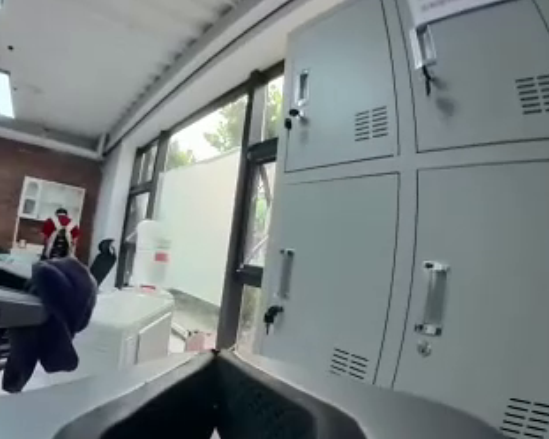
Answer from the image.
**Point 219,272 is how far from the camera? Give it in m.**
Close to 2.04 m.

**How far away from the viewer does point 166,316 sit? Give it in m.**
Maybe 0.88 m.

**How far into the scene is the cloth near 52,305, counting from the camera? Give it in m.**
I'd say 0.18 m.

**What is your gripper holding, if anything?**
No object can be seen held in the gripper.

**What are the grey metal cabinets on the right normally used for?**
Storing belongings securely

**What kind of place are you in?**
You are indoors, in a room with large windows, a brick wall and metal cabinets.

